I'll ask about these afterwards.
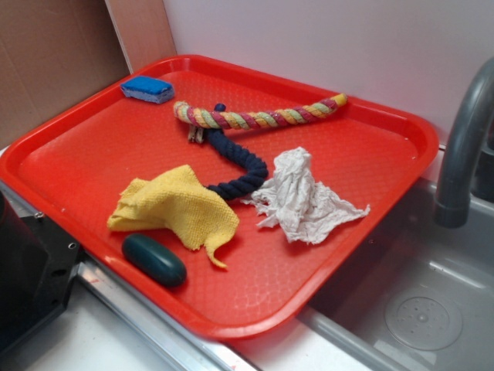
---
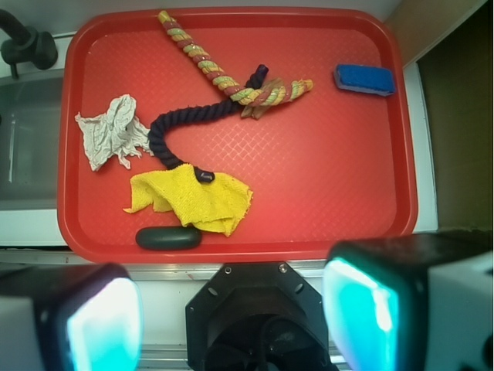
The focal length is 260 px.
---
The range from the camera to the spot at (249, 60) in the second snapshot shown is 291 millimeters.
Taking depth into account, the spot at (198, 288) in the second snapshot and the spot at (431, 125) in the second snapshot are 332 millimeters apart.
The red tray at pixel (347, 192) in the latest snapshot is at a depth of 281 millimeters.
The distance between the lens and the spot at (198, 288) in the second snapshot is 275 millimeters.
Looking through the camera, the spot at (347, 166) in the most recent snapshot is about 283 millimeters away.
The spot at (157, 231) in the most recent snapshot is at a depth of 265 millimeters.
